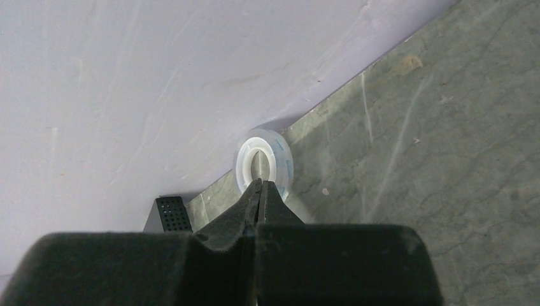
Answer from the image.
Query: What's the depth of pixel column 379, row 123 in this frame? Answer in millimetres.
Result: 115 millimeters
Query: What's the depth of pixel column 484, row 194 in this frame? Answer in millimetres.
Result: 87 millimeters
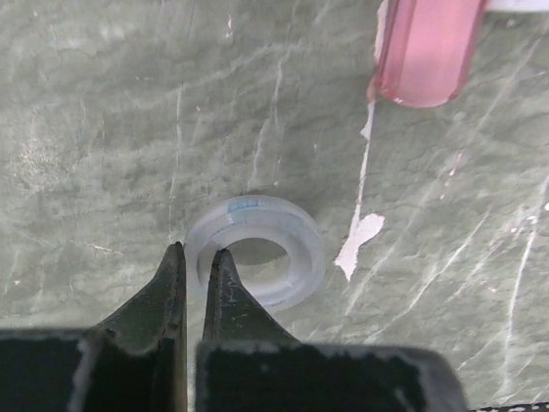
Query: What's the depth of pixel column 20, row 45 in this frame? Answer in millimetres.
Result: 121 millimeters
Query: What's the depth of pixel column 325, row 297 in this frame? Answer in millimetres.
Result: 193 millimeters
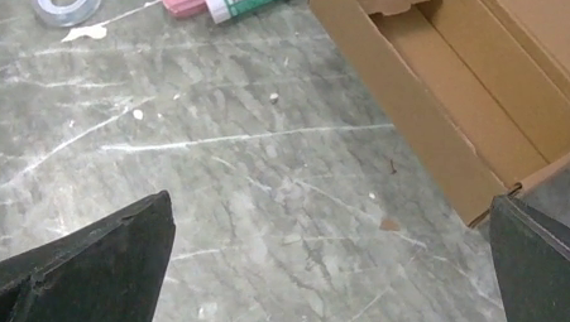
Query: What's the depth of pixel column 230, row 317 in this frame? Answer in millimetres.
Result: 339 millimeters
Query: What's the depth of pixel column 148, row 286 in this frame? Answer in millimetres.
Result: 137 millimeters
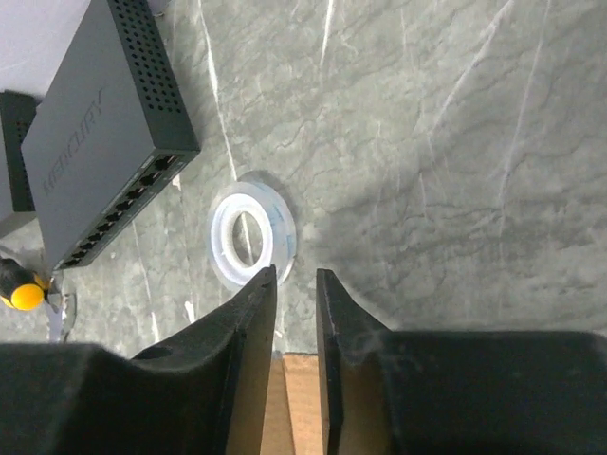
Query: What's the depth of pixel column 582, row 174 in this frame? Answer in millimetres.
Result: 104 millimeters
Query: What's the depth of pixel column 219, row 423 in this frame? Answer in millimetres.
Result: 69 millimeters
